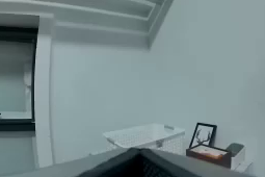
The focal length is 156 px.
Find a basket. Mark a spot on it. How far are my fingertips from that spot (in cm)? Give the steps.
Where the fingertips would meet: pixel (129, 144), depth ≈ 10.7 cm
Basket: pixel (143, 136), depth ≈ 88.9 cm
Forward = object depth − fingertip depth = 88.9 − 10.7 = 78.2 cm
Right of the fingertips ≈ 3.0 cm
Down from the fingertips ≈ 34.1 cm
Total distance = √(forward² + right² + down²) = √(78.2² + 3.0² + 34.1²) = 85.4 cm
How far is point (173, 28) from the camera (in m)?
1.33
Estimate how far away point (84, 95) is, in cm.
128.8
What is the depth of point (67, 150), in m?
1.15
